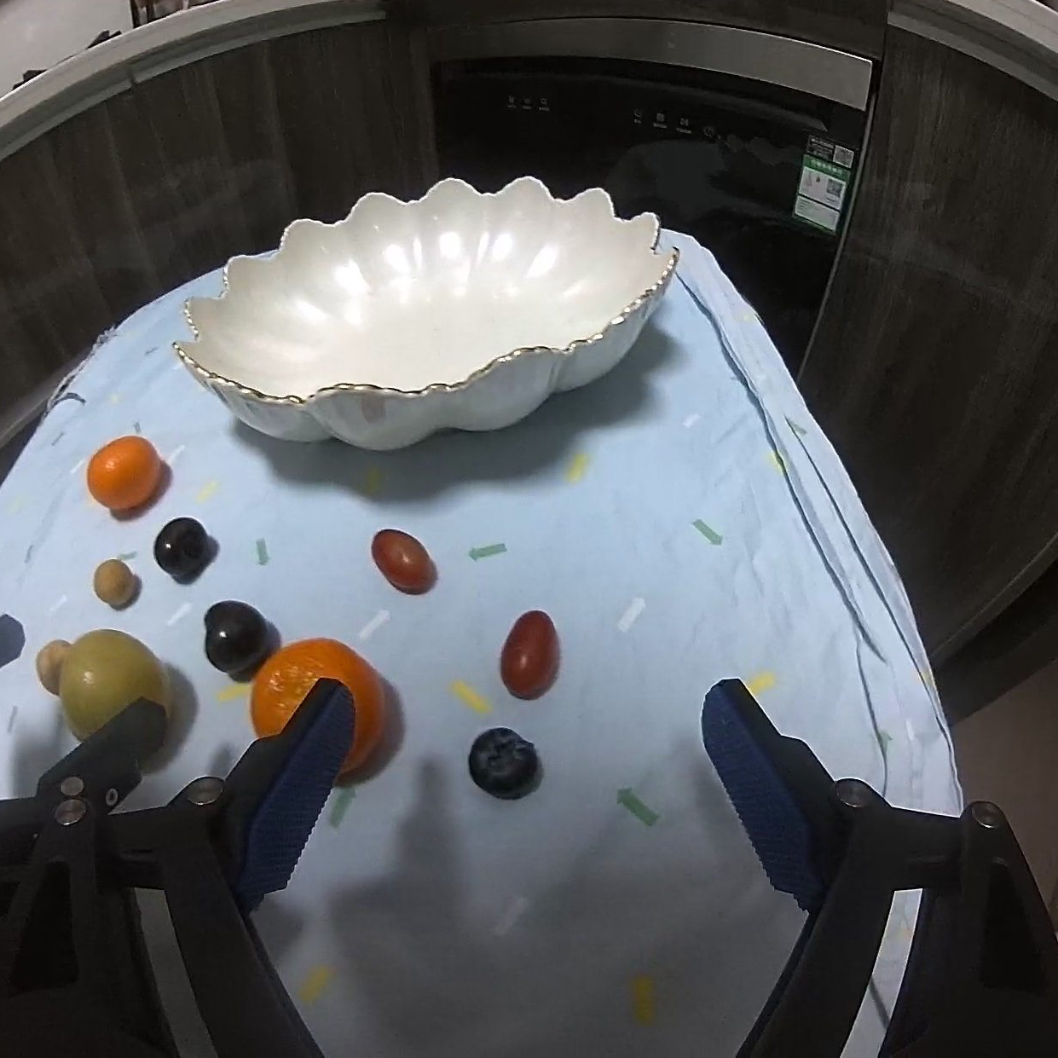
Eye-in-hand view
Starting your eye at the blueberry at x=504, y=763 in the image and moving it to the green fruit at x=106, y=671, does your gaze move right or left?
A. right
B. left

B

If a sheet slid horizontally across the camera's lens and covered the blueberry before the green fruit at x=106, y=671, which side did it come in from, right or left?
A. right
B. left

A

